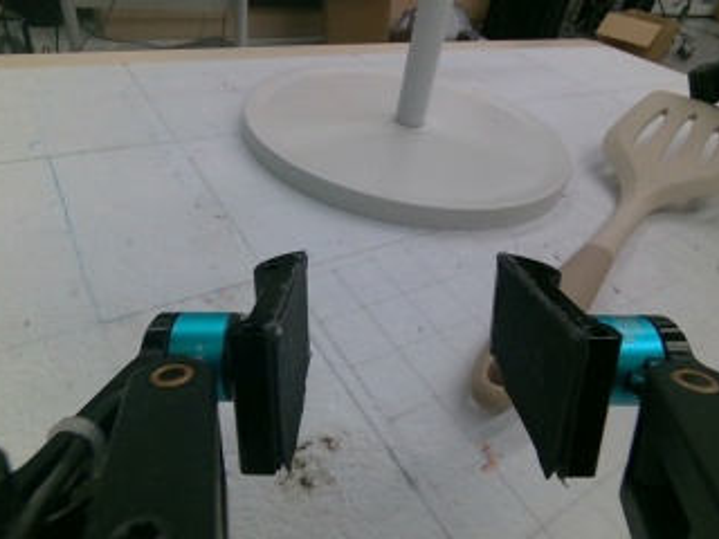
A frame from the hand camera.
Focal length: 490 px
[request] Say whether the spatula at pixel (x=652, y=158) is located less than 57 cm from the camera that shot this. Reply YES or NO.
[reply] YES
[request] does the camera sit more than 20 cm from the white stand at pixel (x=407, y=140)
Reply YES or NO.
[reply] YES
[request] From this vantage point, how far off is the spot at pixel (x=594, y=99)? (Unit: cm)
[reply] Approximately 44.9 cm
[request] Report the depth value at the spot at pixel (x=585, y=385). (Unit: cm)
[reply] Approximately 7.1 cm
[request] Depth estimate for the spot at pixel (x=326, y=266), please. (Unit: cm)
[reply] Approximately 21.1 cm
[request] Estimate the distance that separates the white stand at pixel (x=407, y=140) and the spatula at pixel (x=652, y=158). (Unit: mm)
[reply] Approximately 153 mm
